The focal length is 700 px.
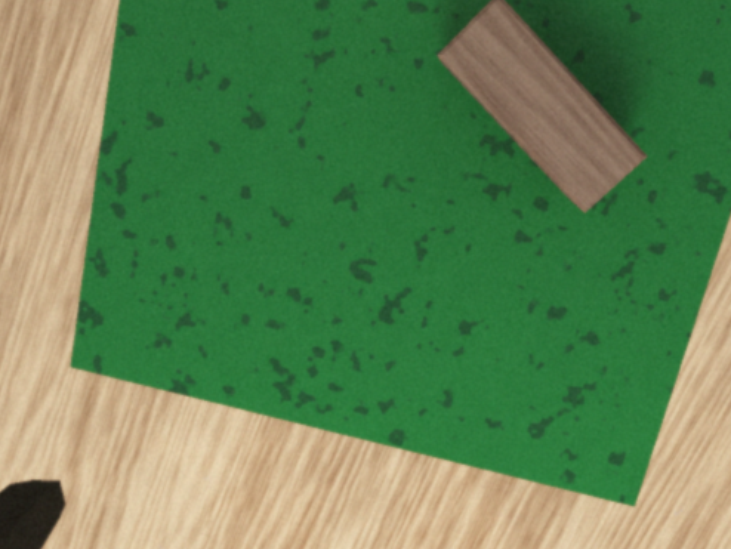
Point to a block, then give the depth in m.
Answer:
(540, 104), 0.226 m

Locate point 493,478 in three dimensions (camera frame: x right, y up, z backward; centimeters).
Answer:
(5.6, -8.8, -30.2)

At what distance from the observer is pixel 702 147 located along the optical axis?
0.844 ft

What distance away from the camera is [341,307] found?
294mm

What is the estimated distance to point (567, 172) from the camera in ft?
0.752

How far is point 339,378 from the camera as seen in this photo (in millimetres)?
301

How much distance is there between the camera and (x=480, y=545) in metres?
0.310

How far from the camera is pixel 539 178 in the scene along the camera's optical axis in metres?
0.269

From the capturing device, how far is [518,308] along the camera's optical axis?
0.926 ft

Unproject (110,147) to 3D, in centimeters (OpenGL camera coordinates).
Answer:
(-10.2, 5.2, -29.3)

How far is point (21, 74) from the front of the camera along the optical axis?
0.960ft
